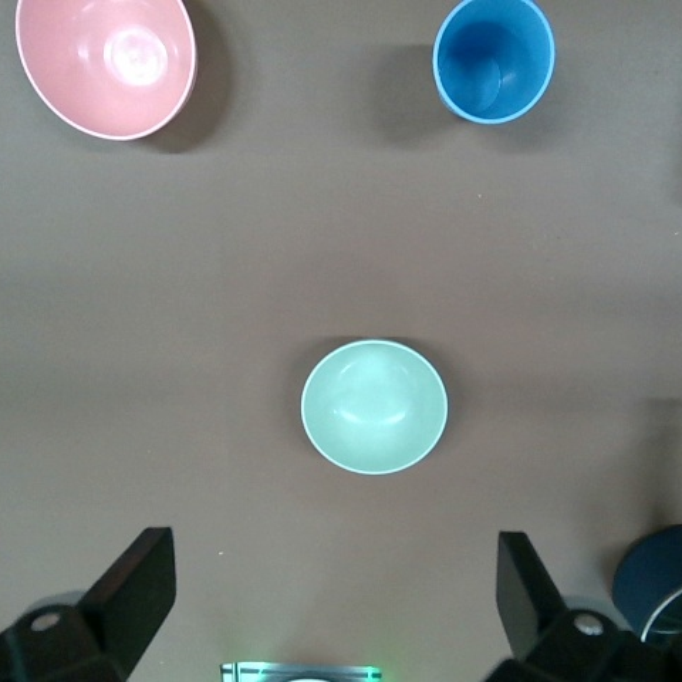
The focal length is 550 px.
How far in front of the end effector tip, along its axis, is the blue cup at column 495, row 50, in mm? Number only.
323
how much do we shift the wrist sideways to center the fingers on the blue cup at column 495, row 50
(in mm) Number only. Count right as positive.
+112
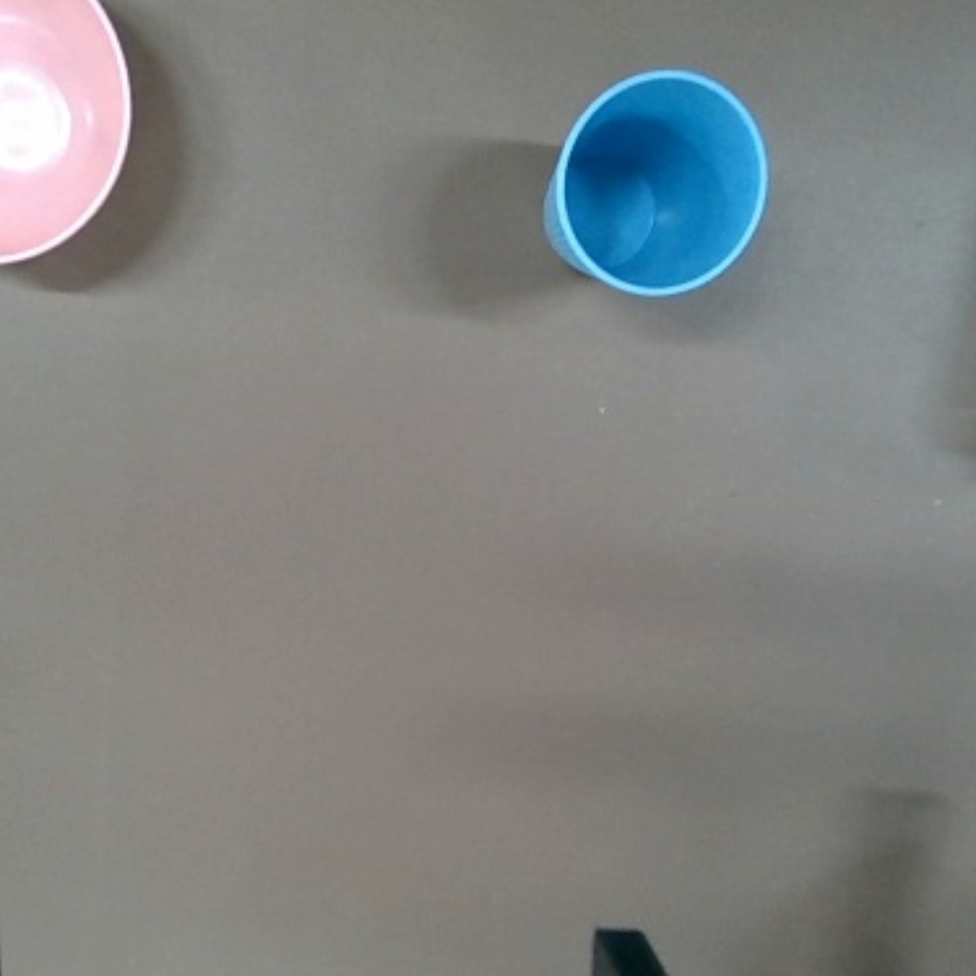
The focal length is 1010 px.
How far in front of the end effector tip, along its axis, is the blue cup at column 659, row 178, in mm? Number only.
342
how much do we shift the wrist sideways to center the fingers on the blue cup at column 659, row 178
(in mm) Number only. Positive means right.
+151
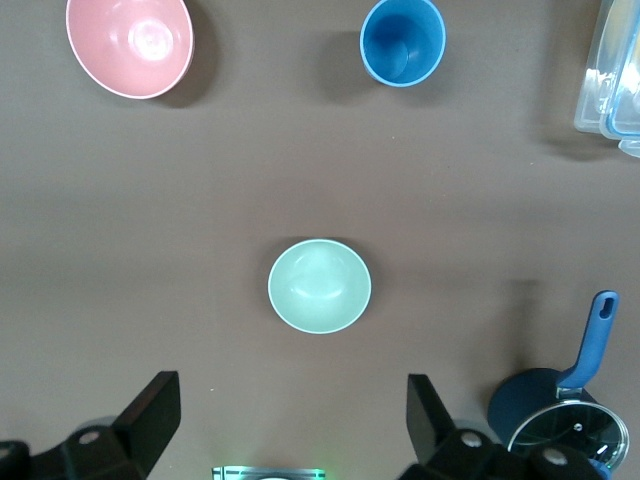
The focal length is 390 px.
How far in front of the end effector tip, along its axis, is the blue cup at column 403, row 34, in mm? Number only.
323
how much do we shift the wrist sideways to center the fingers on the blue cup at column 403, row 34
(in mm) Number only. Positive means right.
+110
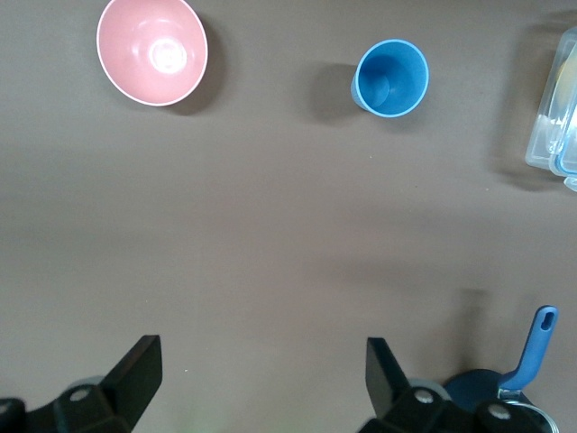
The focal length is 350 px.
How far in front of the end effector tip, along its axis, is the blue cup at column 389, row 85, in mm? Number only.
350
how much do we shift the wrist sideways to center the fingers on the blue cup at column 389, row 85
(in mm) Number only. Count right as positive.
+154
